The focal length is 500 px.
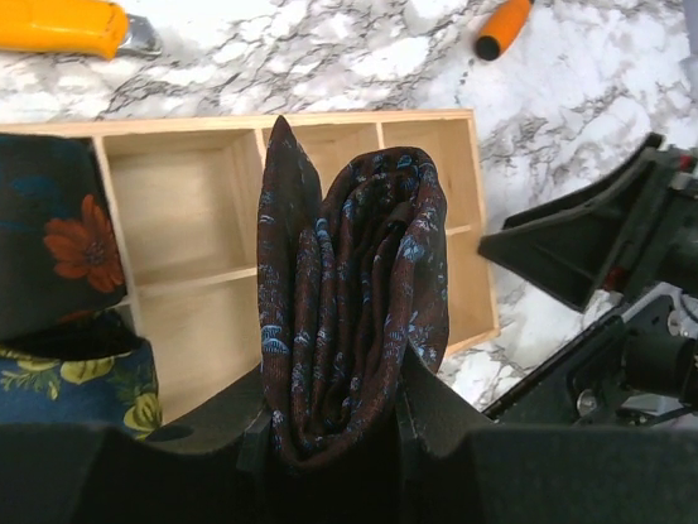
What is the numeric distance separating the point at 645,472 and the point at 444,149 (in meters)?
0.337

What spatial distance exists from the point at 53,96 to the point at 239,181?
103mm

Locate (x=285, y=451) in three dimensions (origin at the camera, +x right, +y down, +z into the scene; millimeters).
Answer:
(-11, 34, 87)

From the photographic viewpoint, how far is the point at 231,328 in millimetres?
306

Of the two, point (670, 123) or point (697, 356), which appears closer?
point (697, 356)

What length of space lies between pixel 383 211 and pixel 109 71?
219mm

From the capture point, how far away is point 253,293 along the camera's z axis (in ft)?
1.024

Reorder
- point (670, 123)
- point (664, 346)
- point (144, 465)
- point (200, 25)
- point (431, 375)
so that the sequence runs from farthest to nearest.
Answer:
1. point (670, 123)
2. point (664, 346)
3. point (200, 25)
4. point (431, 375)
5. point (144, 465)

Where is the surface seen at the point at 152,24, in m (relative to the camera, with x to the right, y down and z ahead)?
(-0.110, -0.132, 0.283)

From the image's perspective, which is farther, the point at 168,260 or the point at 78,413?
the point at 168,260

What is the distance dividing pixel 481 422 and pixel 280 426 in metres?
0.036

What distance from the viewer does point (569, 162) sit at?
0.470 m

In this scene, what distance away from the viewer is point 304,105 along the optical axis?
1.082 feet

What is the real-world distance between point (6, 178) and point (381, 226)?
5.13 inches

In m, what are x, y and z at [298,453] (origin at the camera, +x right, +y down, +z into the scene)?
(-0.009, 0.036, 0.092)

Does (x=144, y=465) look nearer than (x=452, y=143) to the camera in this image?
Yes

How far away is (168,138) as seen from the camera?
10.18 inches

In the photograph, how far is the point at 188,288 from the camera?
29.2 centimetres

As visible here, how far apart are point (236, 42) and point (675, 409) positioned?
54.5 centimetres

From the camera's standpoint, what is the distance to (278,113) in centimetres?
32.1

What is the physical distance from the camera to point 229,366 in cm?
30.5

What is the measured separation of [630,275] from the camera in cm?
28.5

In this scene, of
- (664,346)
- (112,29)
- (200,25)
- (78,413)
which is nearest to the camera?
(78,413)
